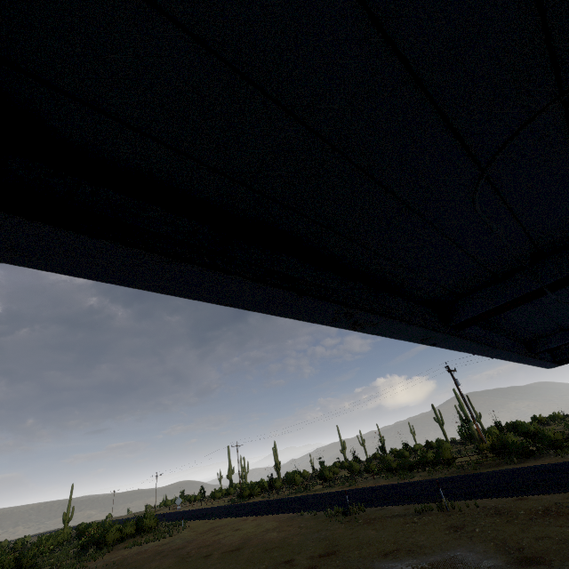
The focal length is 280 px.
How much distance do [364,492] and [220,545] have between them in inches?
470

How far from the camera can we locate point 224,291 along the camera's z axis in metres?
1.27

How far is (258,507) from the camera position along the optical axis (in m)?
30.5

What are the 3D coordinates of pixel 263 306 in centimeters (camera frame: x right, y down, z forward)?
(-11, 11, 146)

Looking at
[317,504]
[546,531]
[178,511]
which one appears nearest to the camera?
[546,531]

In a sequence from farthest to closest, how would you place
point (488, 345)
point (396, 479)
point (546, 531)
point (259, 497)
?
1. point (259, 497)
2. point (396, 479)
3. point (546, 531)
4. point (488, 345)

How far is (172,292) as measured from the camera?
121cm

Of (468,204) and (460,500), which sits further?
(460,500)

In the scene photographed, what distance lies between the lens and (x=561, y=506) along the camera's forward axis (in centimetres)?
1023

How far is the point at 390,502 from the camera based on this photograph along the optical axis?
17062 mm

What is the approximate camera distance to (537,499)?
37.8 ft

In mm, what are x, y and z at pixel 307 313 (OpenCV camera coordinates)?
(129, 165, 1625)

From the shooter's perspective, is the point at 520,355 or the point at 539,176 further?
the point at 520,355

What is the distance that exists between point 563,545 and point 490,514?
4145 mm

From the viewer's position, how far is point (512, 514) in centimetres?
1072

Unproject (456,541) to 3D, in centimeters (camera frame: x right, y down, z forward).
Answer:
(576, 862, 953)

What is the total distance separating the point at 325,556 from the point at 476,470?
17.1 m

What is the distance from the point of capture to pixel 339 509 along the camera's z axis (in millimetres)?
17688

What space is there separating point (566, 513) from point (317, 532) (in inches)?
430

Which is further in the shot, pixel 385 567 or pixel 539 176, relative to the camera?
pixel 385 567

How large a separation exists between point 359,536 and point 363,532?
2.16 ft

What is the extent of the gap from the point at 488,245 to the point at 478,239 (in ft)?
0.53

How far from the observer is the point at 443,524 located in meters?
11.4
